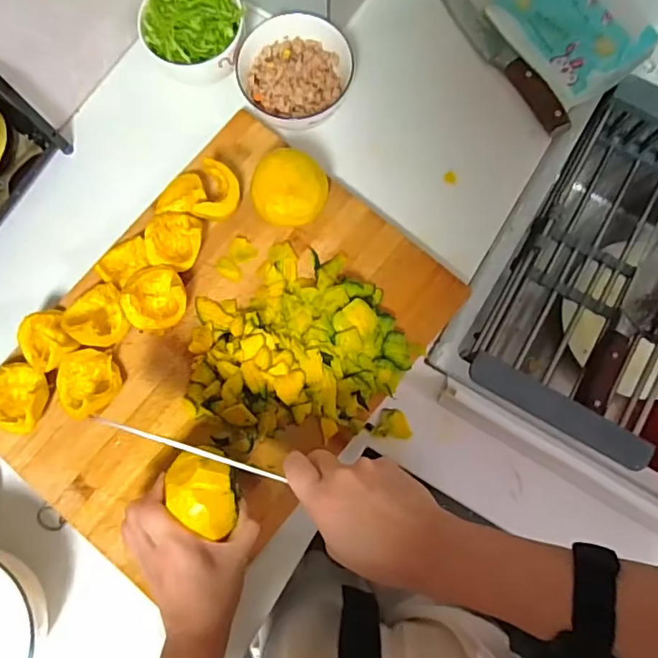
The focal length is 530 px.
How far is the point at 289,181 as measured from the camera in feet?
1.60

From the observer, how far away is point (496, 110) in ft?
1.85

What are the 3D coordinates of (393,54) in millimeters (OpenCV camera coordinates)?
(70, -298, 581)

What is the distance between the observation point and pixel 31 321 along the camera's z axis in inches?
19.61

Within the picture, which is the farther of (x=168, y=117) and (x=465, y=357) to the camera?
(x=168, y=117)

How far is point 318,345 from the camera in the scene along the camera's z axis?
19.83 inches

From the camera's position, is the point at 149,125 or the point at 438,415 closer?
the point at 438,415

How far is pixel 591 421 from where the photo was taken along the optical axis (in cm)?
52.9

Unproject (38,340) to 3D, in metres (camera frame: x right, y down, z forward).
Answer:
(-0.274, 0.011, 0.501)

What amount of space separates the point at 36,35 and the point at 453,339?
1.576 feet

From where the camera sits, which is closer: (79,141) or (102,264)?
(102,264)

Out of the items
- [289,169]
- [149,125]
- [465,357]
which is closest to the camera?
[289,169]

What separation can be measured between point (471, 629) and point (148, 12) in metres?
0.62

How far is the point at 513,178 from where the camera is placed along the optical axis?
0.56 m

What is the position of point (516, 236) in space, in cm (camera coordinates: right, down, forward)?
(19.3, -9.5, 55.3)

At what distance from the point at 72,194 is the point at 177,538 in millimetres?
382

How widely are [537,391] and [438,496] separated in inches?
5.70

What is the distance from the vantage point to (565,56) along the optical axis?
541 mm

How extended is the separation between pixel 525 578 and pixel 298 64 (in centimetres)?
48.7

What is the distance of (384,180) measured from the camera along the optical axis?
573 mm

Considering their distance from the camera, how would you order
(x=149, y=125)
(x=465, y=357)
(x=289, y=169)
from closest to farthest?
(x=289, y=169) → (x=465, y=357) → (x=149, y=125)

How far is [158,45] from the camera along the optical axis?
530mm

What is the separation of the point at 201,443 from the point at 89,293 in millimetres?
178
